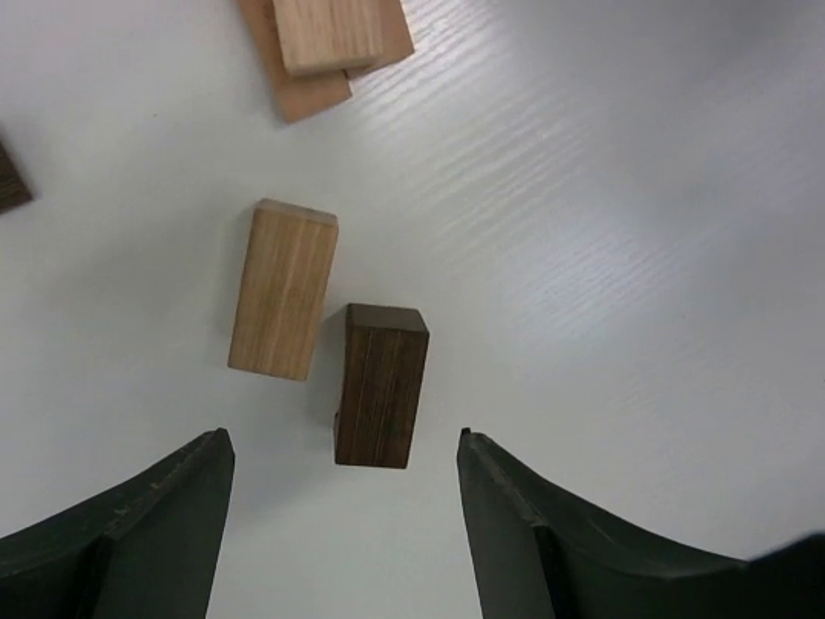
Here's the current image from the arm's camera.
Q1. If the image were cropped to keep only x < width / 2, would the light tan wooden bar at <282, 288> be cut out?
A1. no

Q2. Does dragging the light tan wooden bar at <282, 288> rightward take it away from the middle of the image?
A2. no

